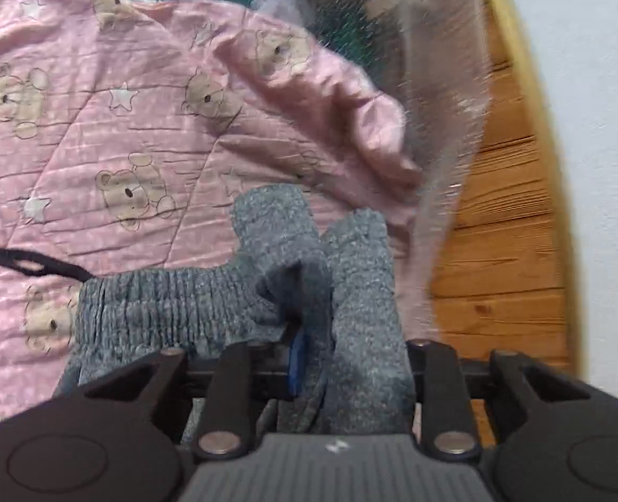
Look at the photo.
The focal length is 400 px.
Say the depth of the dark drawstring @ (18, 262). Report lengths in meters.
Roughly 0.227 m from the viewpoint.

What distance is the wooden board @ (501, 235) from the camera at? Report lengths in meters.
Close to 0.447 m.

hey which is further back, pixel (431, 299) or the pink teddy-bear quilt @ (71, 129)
Pixel (431, 299).

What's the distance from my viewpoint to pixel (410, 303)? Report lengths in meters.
It's about 0.504 m away.

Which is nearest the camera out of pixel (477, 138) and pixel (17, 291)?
The nearer one is pixel (17, 291).

